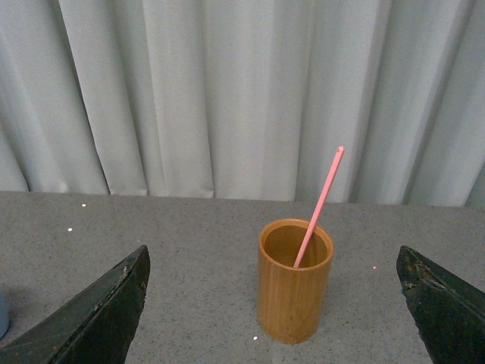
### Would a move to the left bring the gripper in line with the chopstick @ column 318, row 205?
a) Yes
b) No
b) No

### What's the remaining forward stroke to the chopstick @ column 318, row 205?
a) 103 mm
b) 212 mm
b) 212 mm

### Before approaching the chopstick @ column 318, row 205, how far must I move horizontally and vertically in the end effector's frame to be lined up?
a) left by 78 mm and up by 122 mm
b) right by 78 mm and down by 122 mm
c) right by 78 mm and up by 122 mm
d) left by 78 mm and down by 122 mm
b) right by 78 mm and down by 122 mm

